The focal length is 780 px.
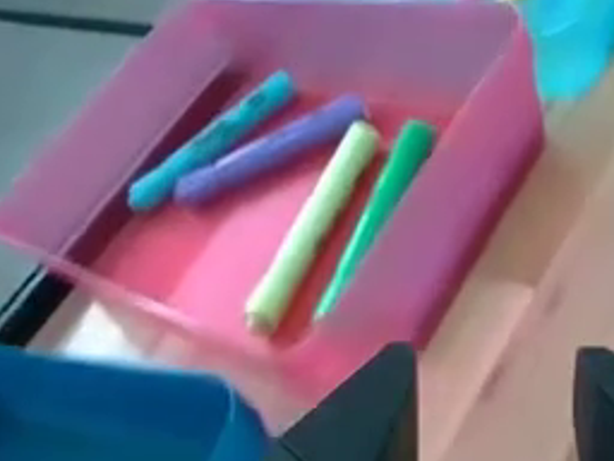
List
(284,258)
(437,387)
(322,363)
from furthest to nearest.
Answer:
(284,258)
(437,387)
(322,363)

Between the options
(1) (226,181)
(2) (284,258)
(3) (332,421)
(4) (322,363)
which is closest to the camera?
(3) (332,421)

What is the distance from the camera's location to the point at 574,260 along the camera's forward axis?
0.310 m

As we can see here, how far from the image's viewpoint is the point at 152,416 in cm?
33.8

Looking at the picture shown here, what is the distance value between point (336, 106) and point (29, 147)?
94.28 inches

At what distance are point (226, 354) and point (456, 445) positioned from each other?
118 millimetres

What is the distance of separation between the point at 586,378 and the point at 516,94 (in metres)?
0.253

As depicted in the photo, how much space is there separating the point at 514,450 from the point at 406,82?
213mm

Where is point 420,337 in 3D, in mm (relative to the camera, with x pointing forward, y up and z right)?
(321, -45, 48)

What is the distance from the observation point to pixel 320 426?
78 mm

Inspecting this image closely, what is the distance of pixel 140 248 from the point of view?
0.469 m

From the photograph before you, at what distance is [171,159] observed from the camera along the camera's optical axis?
1.577ft

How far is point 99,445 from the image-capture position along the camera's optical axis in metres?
0.385

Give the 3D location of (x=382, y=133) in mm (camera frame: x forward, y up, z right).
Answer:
(421, 52, 42)

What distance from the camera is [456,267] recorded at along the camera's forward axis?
1.080 feet

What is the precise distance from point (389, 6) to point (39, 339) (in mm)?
270

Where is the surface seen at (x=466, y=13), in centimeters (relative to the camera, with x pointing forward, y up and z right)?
(34.5, 9.8, 7.2)

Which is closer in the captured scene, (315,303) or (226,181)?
(315,303)

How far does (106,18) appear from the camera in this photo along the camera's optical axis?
10.170ft

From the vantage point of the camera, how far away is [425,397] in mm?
308

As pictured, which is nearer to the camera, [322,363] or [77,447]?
[322,363]

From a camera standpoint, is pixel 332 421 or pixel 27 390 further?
pixel 27 390

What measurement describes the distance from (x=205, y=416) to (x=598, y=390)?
242mm
